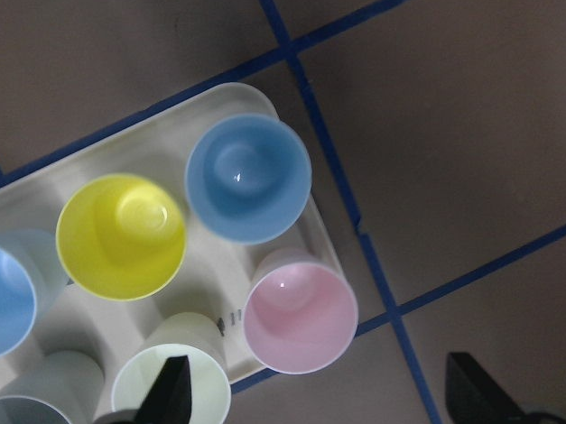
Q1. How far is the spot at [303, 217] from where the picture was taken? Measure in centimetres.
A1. 34.2

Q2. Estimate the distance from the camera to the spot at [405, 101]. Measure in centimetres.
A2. 34.1

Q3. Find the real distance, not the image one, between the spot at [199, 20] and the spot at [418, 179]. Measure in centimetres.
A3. 21.5

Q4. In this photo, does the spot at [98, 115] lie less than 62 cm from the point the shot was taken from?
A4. Yes

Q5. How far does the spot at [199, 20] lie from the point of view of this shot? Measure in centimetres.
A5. 31.4

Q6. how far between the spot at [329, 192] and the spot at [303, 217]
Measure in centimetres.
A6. 3.0

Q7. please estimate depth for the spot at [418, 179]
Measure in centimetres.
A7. 35.2

